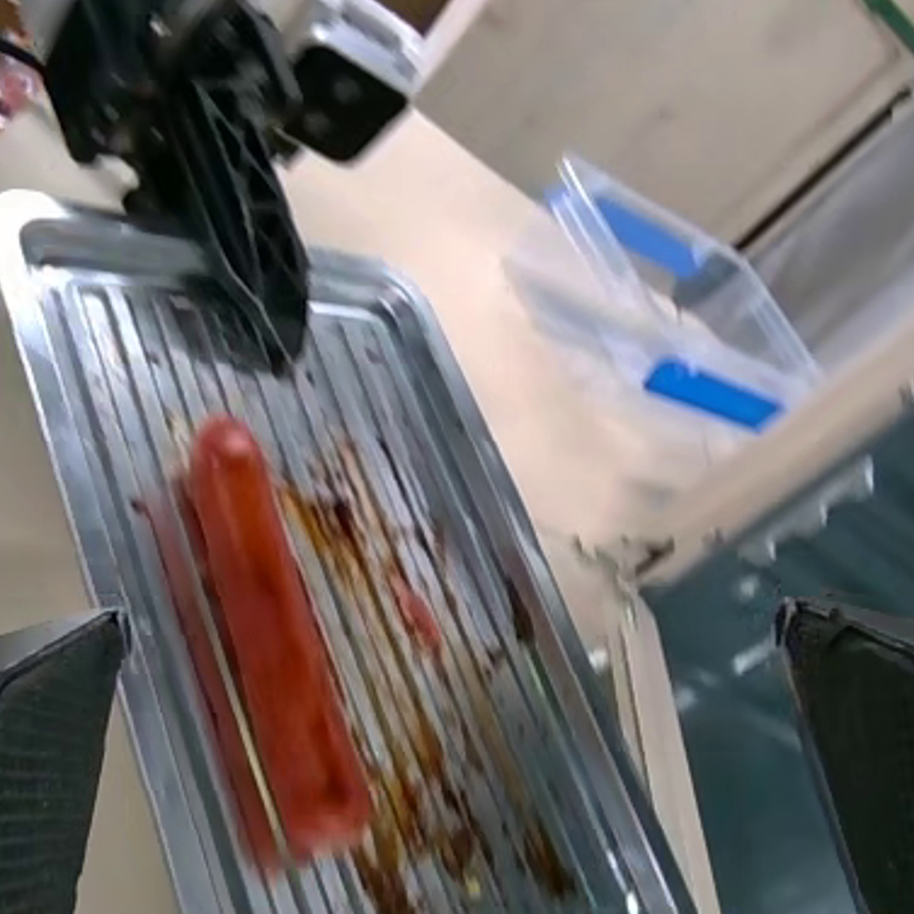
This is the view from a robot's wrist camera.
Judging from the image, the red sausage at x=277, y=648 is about 4 inches long.
